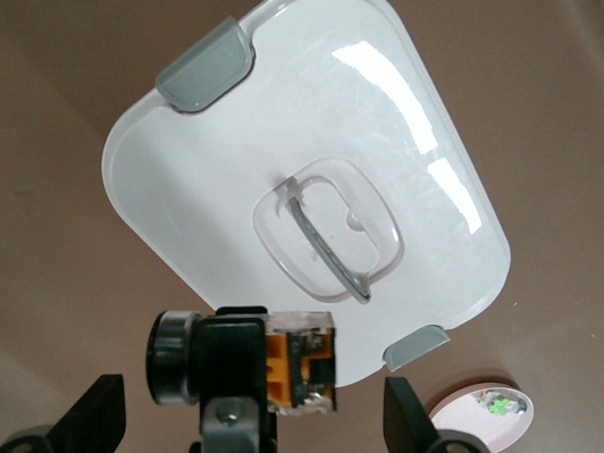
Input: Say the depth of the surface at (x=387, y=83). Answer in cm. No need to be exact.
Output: Somewhere near 30cm.
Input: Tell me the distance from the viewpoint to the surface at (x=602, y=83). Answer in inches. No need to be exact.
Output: I'd say 19in.
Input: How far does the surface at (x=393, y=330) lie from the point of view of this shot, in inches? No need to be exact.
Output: About 16in from the camera.
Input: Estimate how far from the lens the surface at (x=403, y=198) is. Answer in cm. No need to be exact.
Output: That's 34cm.
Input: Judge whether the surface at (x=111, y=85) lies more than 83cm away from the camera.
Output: no
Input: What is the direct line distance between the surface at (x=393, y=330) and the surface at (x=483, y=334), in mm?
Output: Straight line: 305mm.
